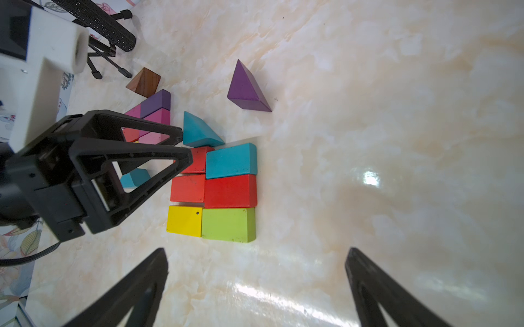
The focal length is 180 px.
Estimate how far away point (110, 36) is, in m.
0.372
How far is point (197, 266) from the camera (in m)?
0.216
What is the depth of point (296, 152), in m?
0.177
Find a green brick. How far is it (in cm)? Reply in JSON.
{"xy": [228, 224], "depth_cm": 18.5}
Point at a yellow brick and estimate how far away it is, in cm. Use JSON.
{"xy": [184, 220], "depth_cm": 21.7}
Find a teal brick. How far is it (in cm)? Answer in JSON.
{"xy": [231, 161], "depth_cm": 19.6}
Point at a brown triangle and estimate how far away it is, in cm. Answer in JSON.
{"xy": [145, 81], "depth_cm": 30.8}
